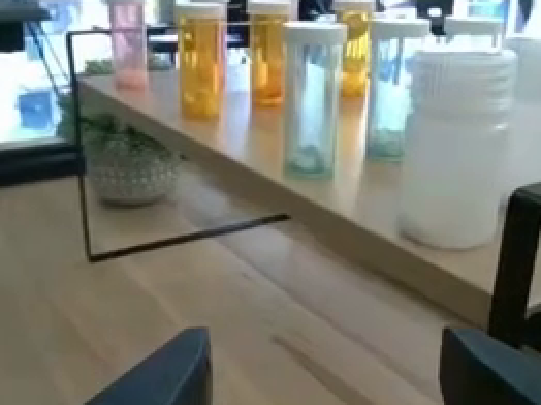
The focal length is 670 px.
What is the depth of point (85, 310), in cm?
47.2
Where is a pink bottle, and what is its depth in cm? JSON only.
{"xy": [124, 1], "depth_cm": 43.7}
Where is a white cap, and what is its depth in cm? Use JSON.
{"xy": [304, 32], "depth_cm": 26.1}
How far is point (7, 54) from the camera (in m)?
1.074
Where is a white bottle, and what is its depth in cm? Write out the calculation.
Pixel: (463, 79)
Opposite edges: (447, 249), (465, 49)
Size in the image = sqrt((465 - 447)^2 + (249 - 49)^2) = 201 px
Physical size: about 6.3 cm
Distance = focal length * physical size / size in the image = 670 * 6.3 / 201 = 21.0 cm
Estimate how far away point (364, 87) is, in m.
0.432
